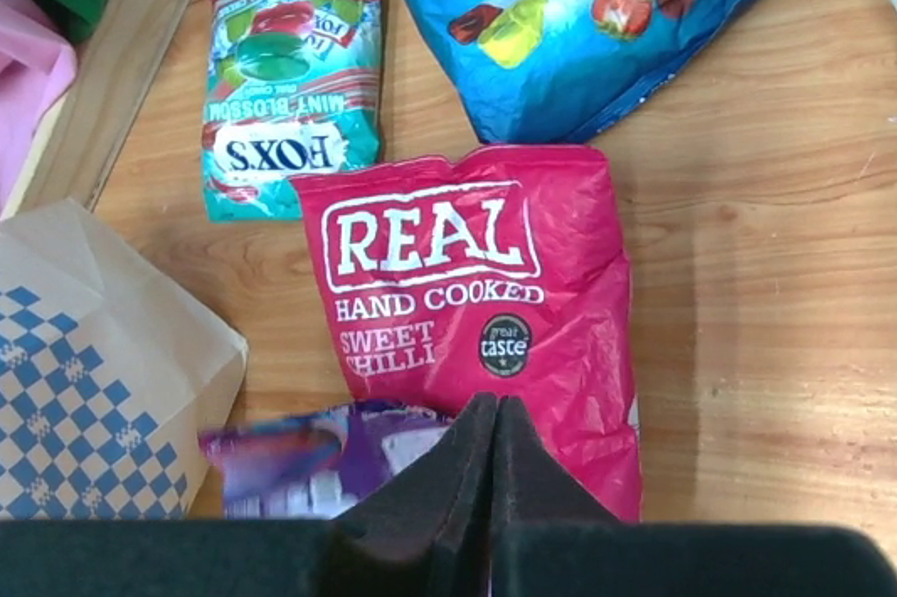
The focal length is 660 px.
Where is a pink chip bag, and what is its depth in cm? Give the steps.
Pixel: (480, 306)
Opposite edges: (342, 370), (628, 323)
Span in pixels = √((628 - 342)² + (370 - 323)²) = 290 px
Actual span ≈ 15.3 cm
Distance = focal length · actual span / span in pixels = 660 · 15.3 / 290 = 34.8 cm
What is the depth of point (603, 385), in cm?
31.3
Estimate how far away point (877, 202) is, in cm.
29.9
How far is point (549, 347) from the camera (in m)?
0.316
